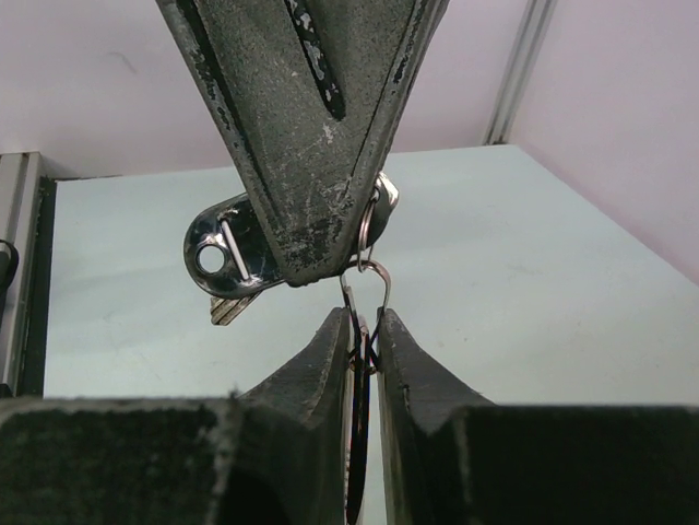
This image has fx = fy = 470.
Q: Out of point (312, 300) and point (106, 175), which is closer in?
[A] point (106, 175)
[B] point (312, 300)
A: B
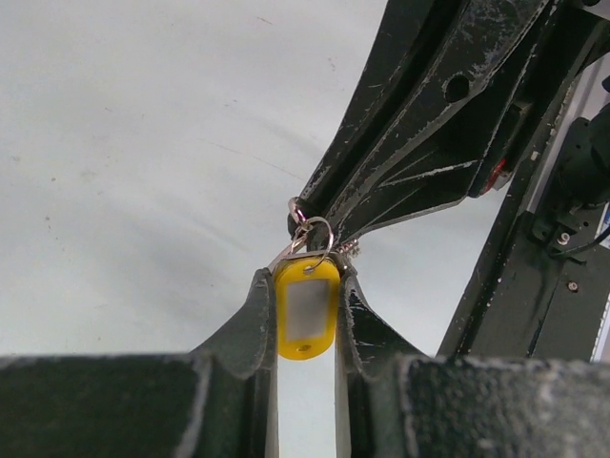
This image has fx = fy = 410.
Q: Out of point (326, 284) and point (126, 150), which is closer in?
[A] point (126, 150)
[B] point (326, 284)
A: B
